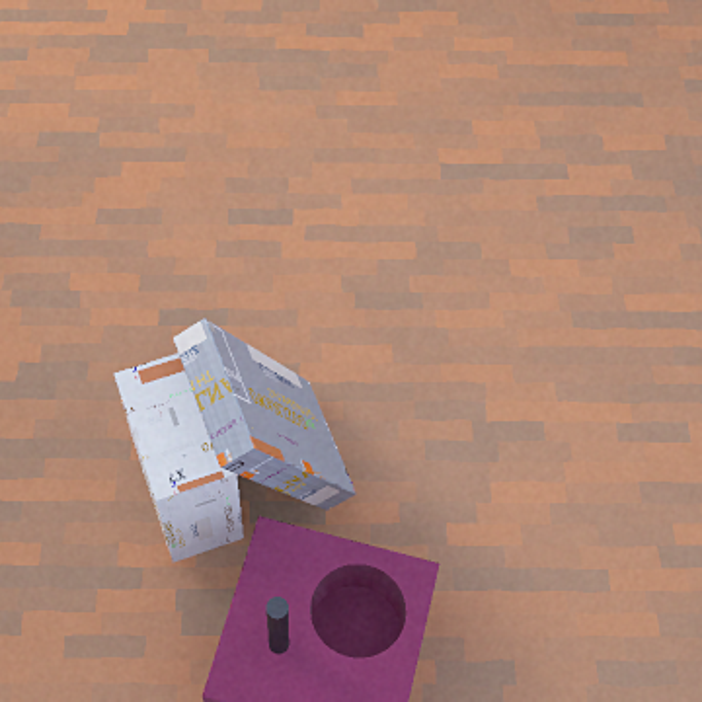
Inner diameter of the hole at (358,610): 0.038 m
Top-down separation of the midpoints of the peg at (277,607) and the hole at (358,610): 0.034 m
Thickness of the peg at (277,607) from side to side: 0.008 m
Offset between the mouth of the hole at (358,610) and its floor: 0.028 m
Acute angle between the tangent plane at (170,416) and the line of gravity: 90°
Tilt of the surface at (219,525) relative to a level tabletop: 90°
